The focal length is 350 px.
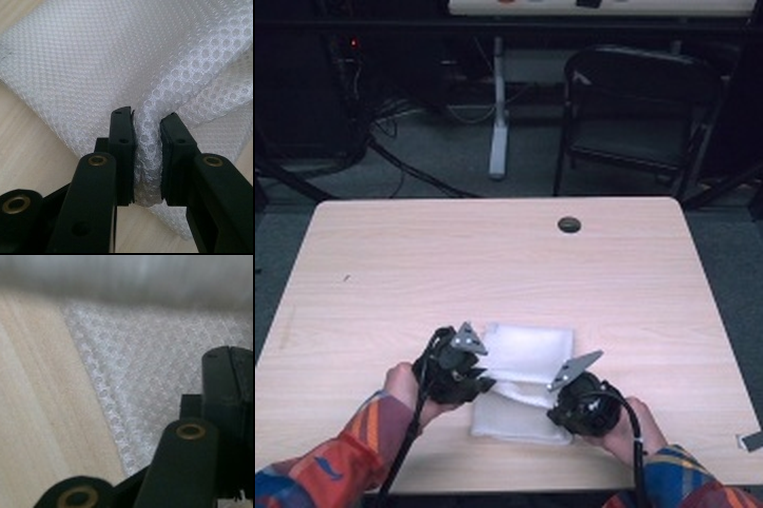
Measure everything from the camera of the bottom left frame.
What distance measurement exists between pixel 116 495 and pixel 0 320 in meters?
0.099

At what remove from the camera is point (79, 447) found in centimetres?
12.2

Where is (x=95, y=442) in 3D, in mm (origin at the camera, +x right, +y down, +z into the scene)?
(-9, 20, 121)

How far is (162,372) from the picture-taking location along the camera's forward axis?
4.26 inches

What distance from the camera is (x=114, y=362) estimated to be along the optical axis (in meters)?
0.122

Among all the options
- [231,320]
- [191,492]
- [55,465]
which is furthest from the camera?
[55,465]

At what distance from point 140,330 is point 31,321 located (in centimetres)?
4.4

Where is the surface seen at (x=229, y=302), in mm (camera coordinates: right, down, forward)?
(30, -23, 98)

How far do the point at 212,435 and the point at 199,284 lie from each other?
0.173 feet

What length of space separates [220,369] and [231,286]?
0.105 ft

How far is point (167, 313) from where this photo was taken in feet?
0.352

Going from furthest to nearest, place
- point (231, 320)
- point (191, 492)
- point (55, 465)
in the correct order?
point (55, 465) → point (231, 320) → point (191, 492)

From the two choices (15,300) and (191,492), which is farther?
(15,300)

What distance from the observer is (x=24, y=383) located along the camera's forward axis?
0.431ft

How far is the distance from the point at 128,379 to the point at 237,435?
58 millimetres

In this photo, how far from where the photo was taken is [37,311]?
135 millimetres

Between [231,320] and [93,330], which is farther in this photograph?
[93,330]

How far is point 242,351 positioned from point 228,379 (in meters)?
0.014

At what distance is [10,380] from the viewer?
133 mm

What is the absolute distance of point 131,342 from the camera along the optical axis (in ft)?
0.392

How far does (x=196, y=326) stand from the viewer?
0.103 metres

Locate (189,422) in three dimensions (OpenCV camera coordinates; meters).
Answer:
(0.012, 0.008, 0.066)

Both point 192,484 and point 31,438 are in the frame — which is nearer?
point 192,484
